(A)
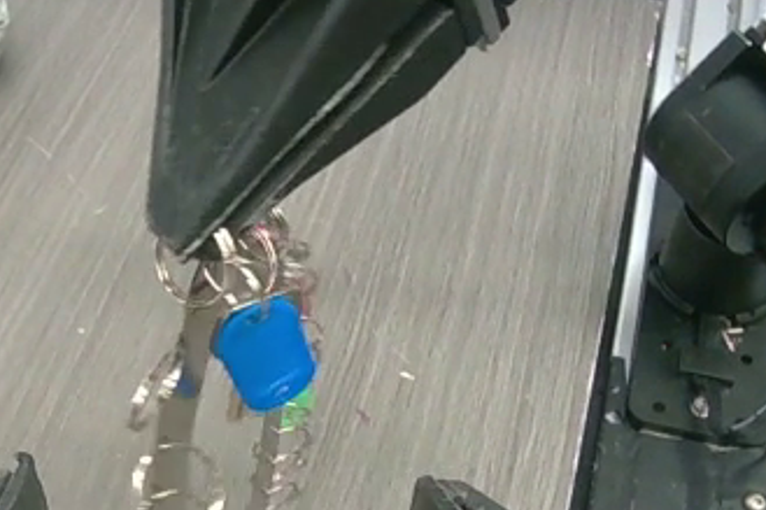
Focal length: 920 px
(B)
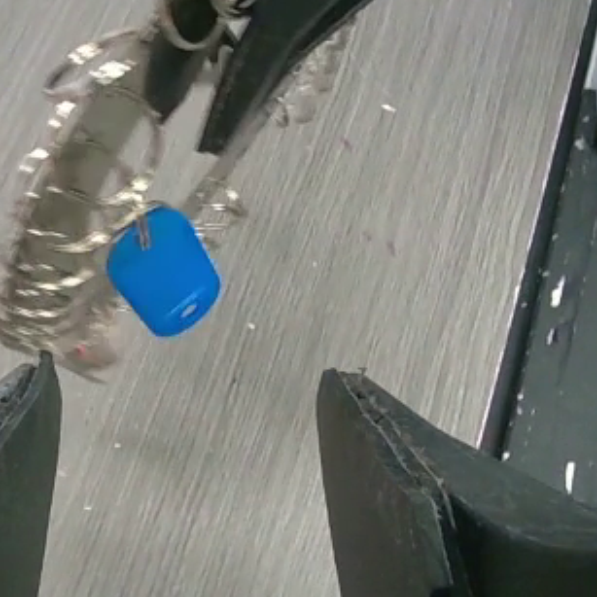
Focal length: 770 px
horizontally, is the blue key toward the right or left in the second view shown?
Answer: left
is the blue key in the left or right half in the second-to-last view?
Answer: left
